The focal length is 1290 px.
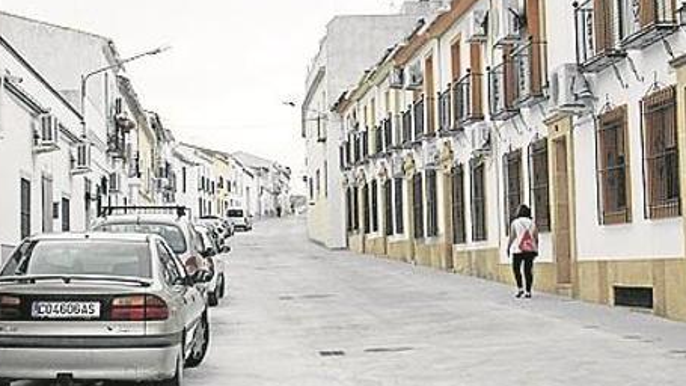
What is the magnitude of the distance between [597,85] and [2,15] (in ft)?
98.7

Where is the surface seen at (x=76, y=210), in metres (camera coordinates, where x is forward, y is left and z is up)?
(33.72, 6.97, -0.45)

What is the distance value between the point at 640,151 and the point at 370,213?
99.5 ft

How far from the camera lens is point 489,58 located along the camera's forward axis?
92.8ft

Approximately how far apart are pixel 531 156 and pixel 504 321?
23.7 feet

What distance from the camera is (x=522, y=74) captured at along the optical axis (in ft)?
80.7

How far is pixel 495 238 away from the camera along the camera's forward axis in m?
28.0

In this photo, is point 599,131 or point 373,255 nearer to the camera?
point 599,131

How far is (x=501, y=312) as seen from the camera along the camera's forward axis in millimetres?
19185

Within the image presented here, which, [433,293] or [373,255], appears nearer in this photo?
[433,293]

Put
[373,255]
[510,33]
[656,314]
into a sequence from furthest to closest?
[373,255] → [510,33] → [656,314]

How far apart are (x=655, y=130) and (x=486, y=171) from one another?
11018mm

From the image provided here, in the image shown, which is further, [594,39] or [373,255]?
[373,255]

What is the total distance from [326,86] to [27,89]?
3508 centimetres

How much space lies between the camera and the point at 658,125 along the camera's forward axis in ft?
57.7

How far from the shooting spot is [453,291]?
24393 millimetres

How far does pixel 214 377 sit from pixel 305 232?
62.3 meters

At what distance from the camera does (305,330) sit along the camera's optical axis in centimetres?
1739

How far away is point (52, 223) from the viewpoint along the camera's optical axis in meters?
28.9

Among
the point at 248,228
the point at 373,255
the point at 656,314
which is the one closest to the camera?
the point at 656,314

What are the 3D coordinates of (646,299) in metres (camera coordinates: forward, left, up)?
(18.62, -4.38, -1.53)

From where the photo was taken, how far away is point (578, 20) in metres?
20.8

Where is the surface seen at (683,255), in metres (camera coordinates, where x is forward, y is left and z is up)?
(16.54, -4.38, -0.80)
